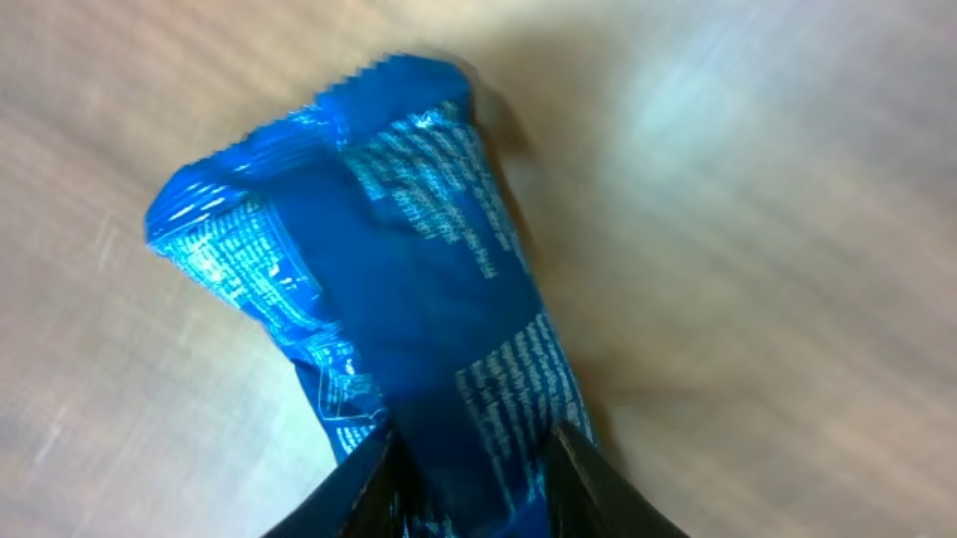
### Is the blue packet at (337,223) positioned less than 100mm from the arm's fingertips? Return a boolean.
true

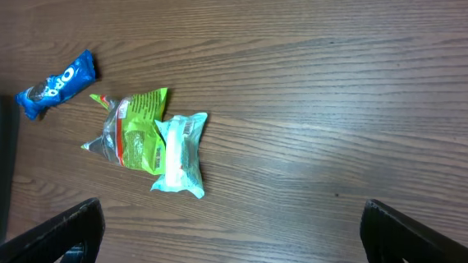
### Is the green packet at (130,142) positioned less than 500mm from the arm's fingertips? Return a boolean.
true

